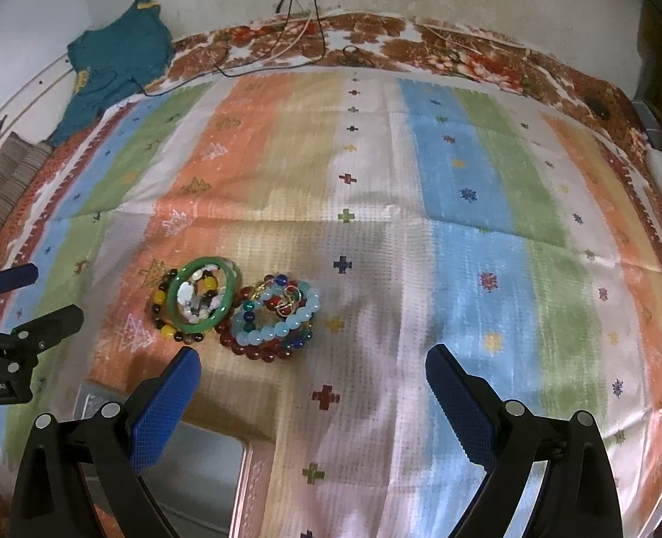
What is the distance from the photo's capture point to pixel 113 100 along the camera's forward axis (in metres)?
0.510

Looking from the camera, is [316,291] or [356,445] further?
[316,291]

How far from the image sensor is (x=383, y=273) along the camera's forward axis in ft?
0.805

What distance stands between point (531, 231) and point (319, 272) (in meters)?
0.250

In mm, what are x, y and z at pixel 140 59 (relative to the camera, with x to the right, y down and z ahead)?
(-563, -641, 533)

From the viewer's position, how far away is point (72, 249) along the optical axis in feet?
0.904

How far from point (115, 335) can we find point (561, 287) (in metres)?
0.466

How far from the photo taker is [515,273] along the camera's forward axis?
244 mm

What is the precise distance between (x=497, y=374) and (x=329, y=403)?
14.4 cm

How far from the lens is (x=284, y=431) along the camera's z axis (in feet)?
0.609

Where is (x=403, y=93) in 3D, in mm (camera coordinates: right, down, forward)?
(132, -311, 426)

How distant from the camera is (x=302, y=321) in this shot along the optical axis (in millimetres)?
223

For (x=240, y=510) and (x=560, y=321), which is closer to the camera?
(x=240, y=510)

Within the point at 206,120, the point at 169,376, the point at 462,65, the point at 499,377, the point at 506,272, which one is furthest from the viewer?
the point at 462,65

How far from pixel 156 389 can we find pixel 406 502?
0.184m

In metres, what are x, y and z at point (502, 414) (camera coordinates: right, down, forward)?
(0.051, 0.042, 0.064)

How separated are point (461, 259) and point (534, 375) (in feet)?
0.433

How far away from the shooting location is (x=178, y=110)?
0.435m

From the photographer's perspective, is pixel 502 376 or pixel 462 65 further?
pixel 462 65

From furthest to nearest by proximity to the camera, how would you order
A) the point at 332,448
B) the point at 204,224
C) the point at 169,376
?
the point at 204,224, the point at 332,448, the point at 169,376

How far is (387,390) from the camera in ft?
0.641

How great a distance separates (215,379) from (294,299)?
95mm

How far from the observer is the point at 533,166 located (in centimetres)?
33.5
